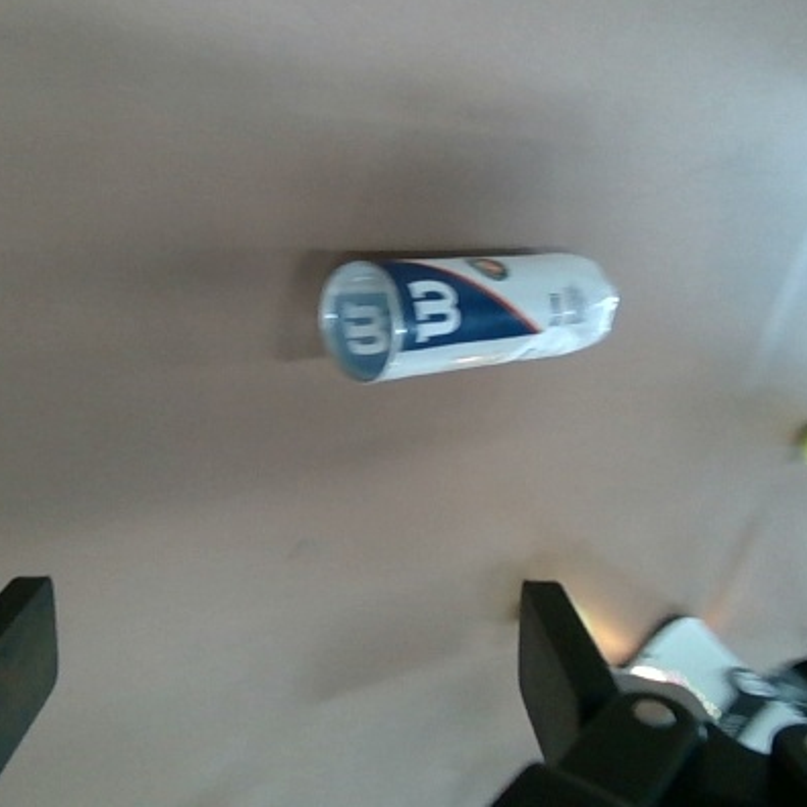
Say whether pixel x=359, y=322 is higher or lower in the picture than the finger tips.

Higher.

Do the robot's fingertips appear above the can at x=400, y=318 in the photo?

No.

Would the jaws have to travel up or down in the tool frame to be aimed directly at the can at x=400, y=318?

Up.

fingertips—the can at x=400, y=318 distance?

30.9 centimeters.

